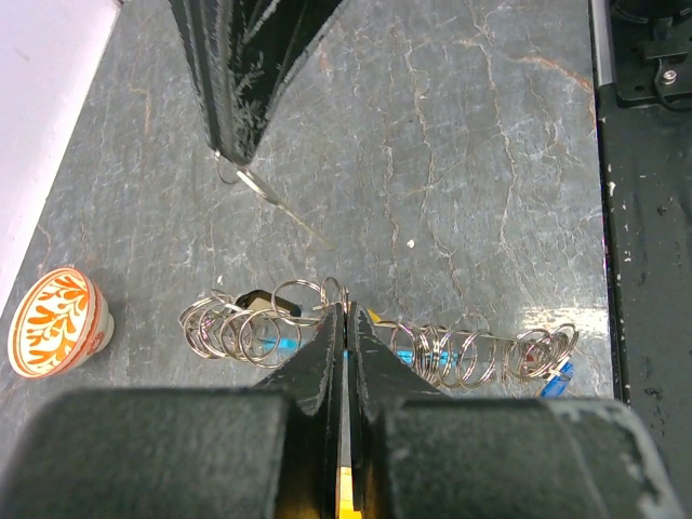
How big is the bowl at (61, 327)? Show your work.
Physical size ≈ 11.5 cm
Edges: (8, 357), (101, 293)
Size in the image = √((101 − 8)² + (357 − 293)²) = 113 px
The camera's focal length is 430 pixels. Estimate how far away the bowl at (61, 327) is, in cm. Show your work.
Depth = focal length × physical size ÷ size in the image = 430 × 11.5 ÷ 113 = 43.8 cm
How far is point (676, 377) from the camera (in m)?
0.272
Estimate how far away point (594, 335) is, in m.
0.298
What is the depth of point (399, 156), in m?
0.409
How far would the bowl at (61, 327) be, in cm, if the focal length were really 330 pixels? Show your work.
Depth = focal length × physical size ÷ size in the image = 330 × 11.5 ÷ 113 = 33.6 cm
